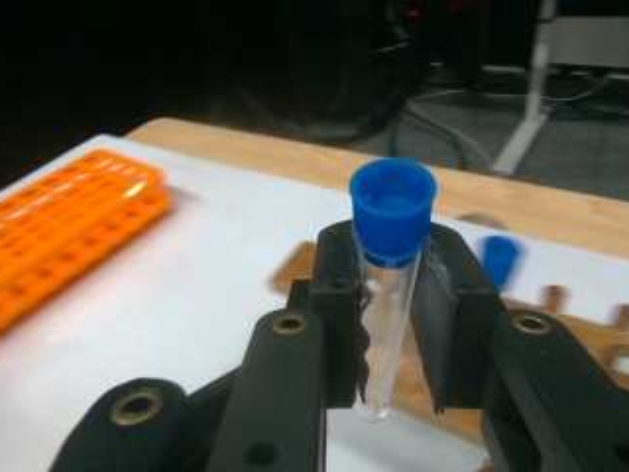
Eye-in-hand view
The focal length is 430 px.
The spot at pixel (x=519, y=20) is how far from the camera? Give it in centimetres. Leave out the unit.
175.5
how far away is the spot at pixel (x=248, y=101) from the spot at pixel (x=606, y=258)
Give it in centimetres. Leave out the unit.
153.3
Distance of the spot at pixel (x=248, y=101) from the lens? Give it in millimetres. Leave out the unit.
1659
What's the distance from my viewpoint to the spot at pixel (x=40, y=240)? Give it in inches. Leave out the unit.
14.6
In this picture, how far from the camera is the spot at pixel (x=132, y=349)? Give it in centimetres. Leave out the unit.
32.5
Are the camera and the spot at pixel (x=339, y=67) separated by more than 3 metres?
No.
